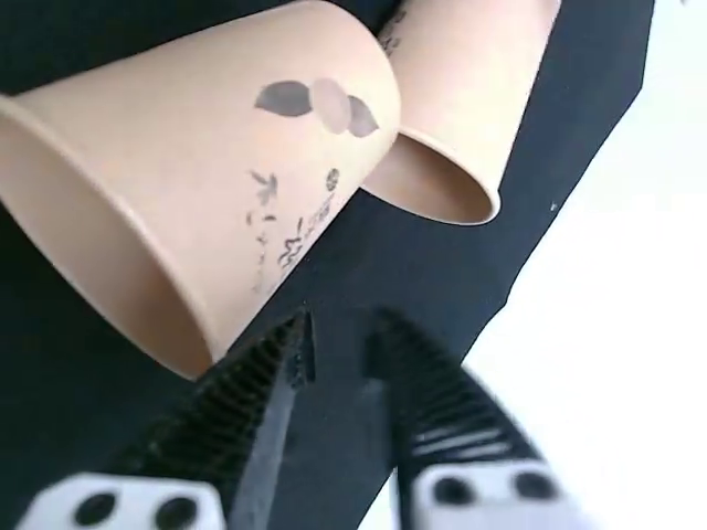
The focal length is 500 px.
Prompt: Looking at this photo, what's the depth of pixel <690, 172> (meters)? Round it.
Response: That's 0.47 m.

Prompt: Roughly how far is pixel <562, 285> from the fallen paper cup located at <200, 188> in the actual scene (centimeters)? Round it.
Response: Just about 45 cm.

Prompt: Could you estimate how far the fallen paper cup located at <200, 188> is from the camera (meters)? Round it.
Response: Estimated at 0.09 m.

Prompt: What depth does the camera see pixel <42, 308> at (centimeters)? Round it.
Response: Maybe 14 cm.

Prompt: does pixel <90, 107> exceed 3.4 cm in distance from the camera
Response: yes

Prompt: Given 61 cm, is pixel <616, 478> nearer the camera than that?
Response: yes

